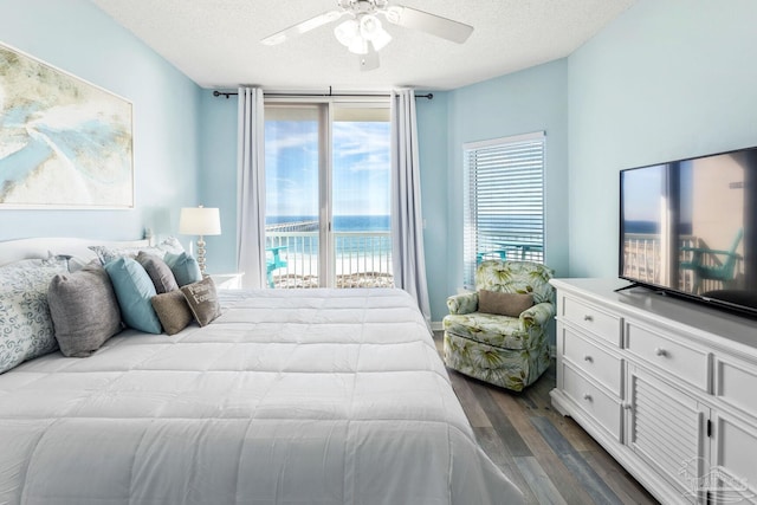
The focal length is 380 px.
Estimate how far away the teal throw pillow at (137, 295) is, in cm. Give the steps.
Edge pixels: (123, 256), (150, 333)
Actual size ~ 40.3 cm
Size in the image = sqrt((150 - 123)**2 + (333 - 256)**2) = 82 px
Depth = focal length * actual size / size in the image = 380 * 40.3 / 82 = 186.8 cm
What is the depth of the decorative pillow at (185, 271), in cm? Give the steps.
Edge pixels: (169, 252), (186, 285)
Actual size ~ 22.7 cm
Size in the image = sqrt((186 - 169)**2 + (285 - 252)**2) = 37 px
Depth = focal length * actual size / size in the image = 380 * 22.7 / 37 = 233.1 cm
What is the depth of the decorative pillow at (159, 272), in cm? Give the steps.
Edge pixels: (140, 250), (167, 292)
Actual size ~ 27.4 cm
Size in the image = sqrt((167 - 140)**2 + (292 - 250)**2) = 50 px
Depth = focal length * actual size / size in the image = 380 * 27.4 / 50 = 208.2 cm
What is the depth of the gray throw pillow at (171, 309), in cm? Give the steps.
Edge pixels: (159, 293), (177, 333)
Actual size ~ 22.2 cm
Size in the image = sqrt((177 - 159)**2 + (333 - 293)**2) = 44 px
Depth = focal length * actual size / size in the image = 380 * 22.2 / 44 = 191.7 cm
